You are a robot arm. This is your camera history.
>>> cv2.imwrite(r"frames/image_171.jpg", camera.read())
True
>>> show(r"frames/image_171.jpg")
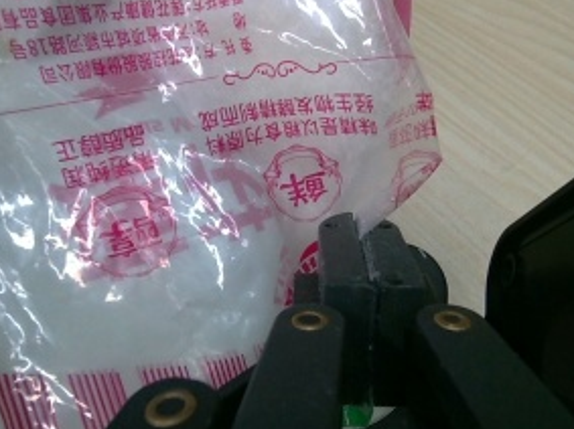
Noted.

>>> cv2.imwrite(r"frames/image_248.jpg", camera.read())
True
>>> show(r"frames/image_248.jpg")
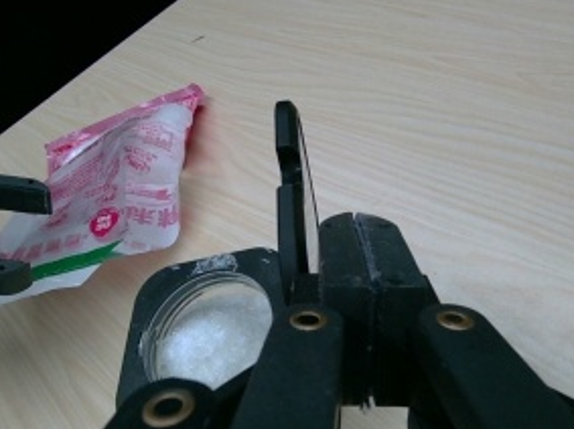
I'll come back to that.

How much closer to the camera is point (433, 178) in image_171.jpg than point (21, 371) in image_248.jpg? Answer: 53 millimetres
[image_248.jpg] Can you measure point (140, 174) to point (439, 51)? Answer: ~269 millimetres
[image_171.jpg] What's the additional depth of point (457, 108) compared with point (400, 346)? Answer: ~184 millimetres
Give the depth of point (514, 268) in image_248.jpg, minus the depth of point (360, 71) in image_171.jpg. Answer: 103 millimetres
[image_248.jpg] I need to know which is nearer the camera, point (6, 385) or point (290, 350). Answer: point (290, 350)
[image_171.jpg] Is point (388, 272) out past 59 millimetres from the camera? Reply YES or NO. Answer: YES
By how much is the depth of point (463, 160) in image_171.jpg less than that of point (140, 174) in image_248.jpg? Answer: 66 millimetres
